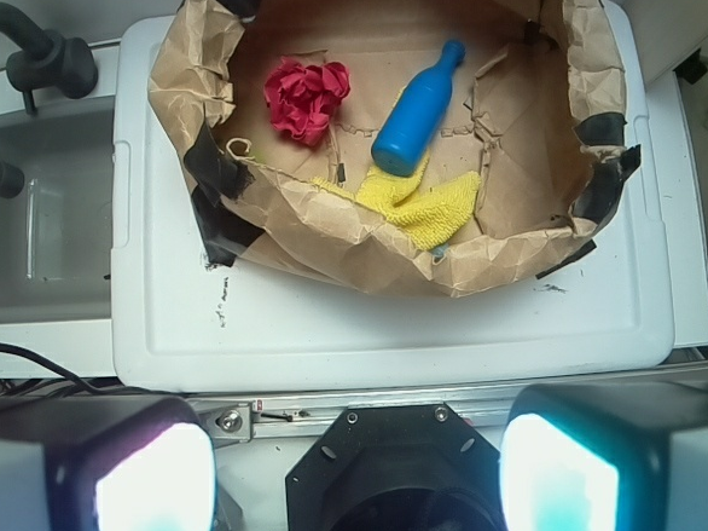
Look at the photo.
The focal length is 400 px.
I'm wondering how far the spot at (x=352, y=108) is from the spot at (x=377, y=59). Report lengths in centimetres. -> 4.5 cm
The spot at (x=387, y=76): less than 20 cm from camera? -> No
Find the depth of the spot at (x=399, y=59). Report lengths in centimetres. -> 30.5 cm
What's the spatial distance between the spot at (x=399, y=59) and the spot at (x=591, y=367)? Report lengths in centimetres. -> 27.1 cm
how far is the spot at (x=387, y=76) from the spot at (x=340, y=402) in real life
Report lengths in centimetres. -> 24.3 cm
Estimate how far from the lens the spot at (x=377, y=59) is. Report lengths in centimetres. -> 30.4 cm
